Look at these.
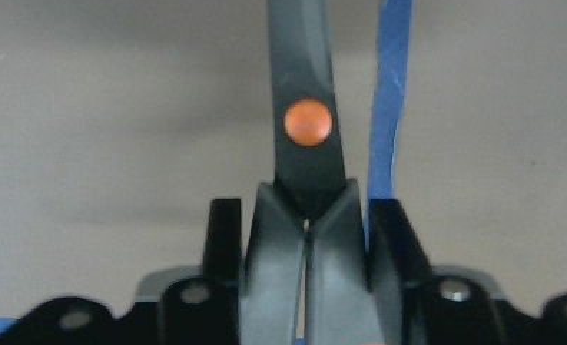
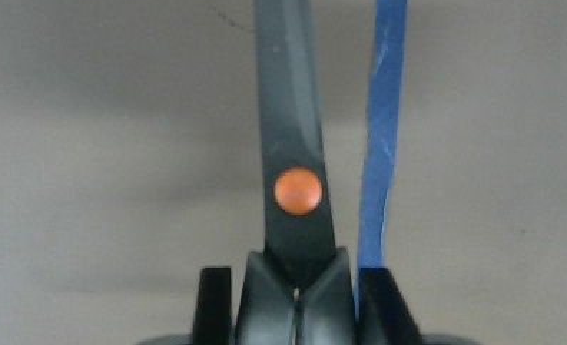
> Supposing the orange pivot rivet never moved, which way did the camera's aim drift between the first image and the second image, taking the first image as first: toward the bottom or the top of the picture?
the top
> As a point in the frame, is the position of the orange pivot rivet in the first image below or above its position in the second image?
above
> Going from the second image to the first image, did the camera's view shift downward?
yes
